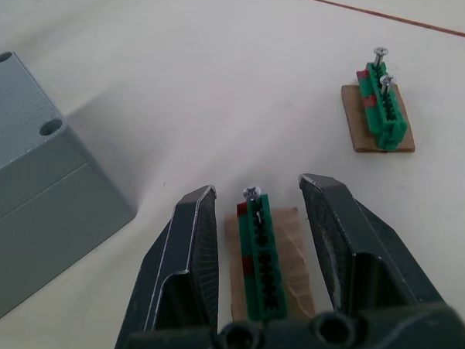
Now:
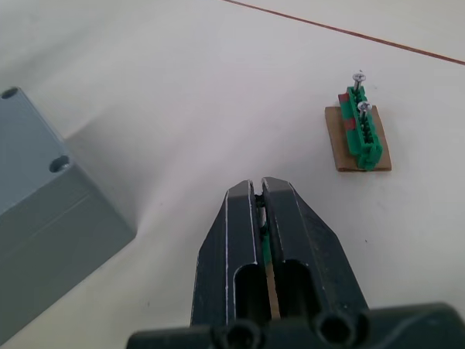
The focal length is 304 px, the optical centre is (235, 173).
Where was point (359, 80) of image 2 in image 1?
[381, 53]
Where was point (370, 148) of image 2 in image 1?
[393, 125]
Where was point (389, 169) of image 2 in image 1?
[412, 150]
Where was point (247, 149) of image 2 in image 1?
[257, 128]
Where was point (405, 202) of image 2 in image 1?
[430, 186]
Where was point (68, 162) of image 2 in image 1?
[61, 126]
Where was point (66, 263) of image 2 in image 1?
[59, 241]
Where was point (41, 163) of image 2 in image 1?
[33, 129]
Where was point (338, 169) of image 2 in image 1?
[356, 150]
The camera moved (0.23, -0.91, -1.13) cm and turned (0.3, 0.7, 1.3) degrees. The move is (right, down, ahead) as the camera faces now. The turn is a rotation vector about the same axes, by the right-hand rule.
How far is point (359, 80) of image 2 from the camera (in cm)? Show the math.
In image 1: (381, 53)
Lens distortion: small
Corrected for the turn = (381, 53) rotated by (-0.3, -0.7, -1.3) degrees = (373, 52)
Shift in y = 52 - 80 = -28 px
Pixels from centre = 52 - 173 = -121 px
Depth = (focal length · move down - pixels from centre · move ahead) / shift = (304 · (-0.91) - (-121) · (-1.13)) / (-28) = (-276.64 - 136.73) / (-28) = -413.37 / (-28) = 14.8 cm
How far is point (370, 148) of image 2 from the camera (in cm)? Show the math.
In image 1: (393, 125)
Lens distortion: small
Corrected for the turn = (393, 125) rotated by (-0.3, -0.7, -1.3) degrees = (387, 123)
Shift in y = 123 - 148 = -25 px
Pixels from centre = 123 - 173 = -50 px
Depth = (focal length · move down - pixels from centre · move ahead) / shift = (304 · (-0.91) - (-50) · (-1.13)) / (-25) = (-276.64 - 56.5) / (-25) = -333.14 / (-25) = 13.3 cm
